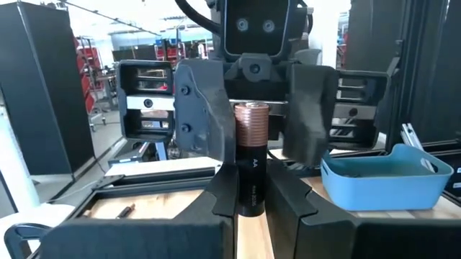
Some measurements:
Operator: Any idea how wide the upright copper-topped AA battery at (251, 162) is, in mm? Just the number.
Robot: 12
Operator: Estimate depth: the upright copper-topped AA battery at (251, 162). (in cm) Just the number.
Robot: 9.1
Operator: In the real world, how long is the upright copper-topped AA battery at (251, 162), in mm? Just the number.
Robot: 46
